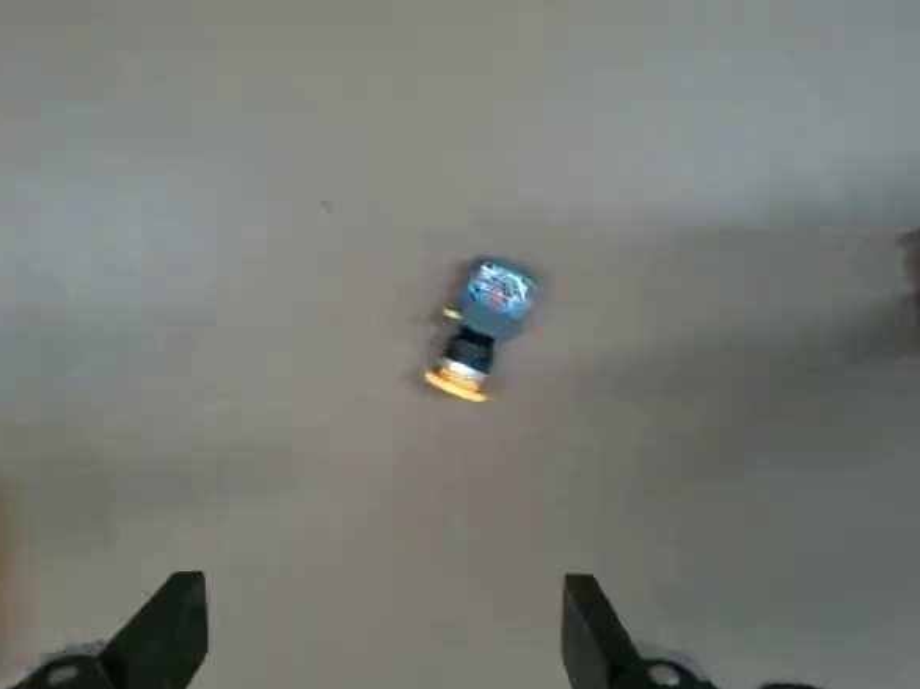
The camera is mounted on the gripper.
Q: Do you know how far the fingertips are from the yellow-orange-capped bottle at column 481, row 328?
A. 12.2 cm
B. 20.7 cm
A: B. 20.7 cm
